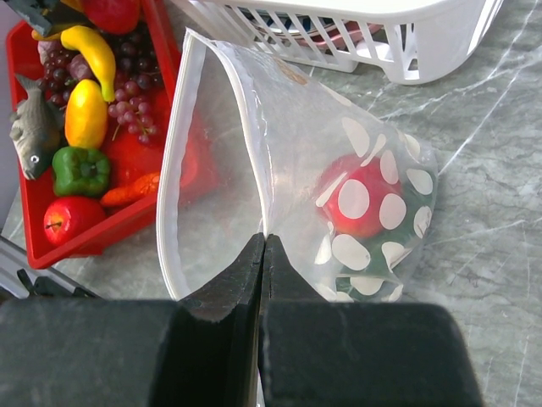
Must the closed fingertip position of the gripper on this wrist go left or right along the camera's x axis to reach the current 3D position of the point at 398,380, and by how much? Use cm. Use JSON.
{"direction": "right", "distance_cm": 1.6}

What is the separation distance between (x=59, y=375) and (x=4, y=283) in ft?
2.383

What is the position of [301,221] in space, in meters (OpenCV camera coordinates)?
(0.013, 0.011, 0.185)

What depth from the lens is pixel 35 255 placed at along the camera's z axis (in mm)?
444

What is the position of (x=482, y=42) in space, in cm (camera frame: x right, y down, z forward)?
(21.5, -16.7, 34.5)

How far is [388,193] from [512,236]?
145 mm

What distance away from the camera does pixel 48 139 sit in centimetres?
48.4

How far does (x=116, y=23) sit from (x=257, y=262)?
47.5 centimetres

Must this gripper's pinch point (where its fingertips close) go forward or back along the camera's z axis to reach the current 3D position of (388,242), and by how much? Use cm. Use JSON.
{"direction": "forward", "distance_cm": 11.1}

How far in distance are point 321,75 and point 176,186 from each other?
28.0cm

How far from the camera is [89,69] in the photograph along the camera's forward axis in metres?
0.481

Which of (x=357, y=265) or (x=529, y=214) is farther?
(x=529, y=214)

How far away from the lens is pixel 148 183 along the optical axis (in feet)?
1.426

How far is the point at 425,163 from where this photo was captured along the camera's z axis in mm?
293

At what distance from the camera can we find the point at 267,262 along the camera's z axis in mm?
108

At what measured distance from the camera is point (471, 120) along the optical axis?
0.336 meters

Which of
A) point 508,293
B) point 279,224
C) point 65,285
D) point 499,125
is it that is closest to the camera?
point 279,224

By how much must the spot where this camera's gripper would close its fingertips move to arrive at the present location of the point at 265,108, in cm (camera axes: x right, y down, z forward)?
(0.0, -6.3, 0.9)

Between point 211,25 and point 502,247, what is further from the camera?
point 211,25

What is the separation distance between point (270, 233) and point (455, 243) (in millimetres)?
251

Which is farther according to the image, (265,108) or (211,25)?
(211,25)

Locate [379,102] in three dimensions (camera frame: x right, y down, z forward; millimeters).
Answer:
(116, -113, 376)

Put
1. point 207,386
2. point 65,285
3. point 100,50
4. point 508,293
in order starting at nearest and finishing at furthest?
point 207,386, point 508,293, point 100,50, point 65,285

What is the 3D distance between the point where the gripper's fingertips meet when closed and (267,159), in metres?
0.037

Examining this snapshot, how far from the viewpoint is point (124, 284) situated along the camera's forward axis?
18.72 inches

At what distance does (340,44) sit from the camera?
1.071ft

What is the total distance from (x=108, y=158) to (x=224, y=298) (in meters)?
0.516
